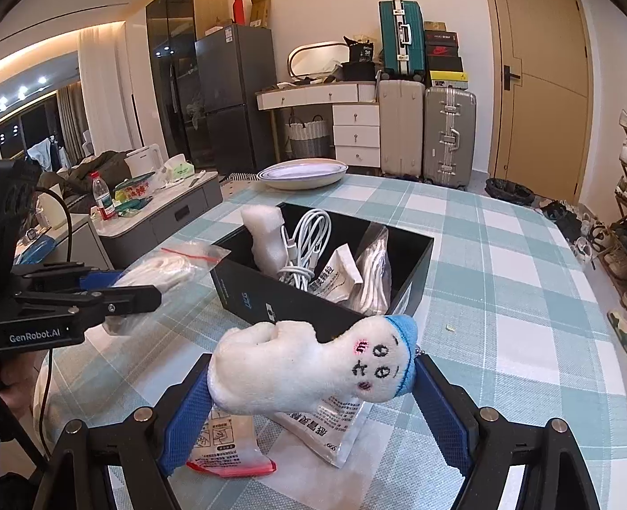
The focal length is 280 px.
Depth of the spot at pixel 230,346 from the viewer, in inches? A rough figure will do. Leave out the unit. Answer: 4
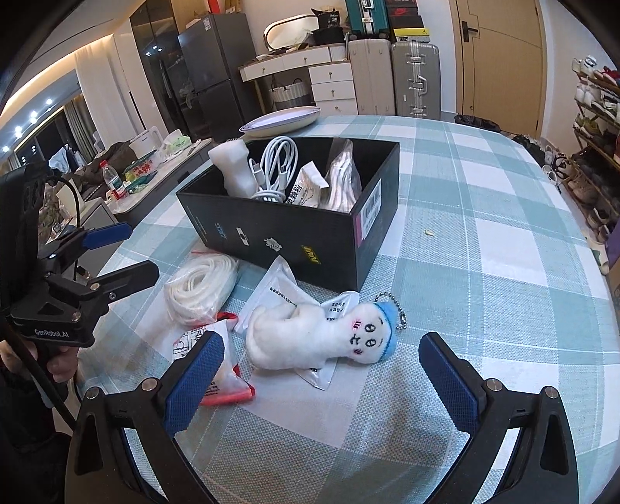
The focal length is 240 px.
Depth of the spot at pixel 297,255 from the viewer, in inches? A rough figure will do. Leave out the unit. Answer: 7
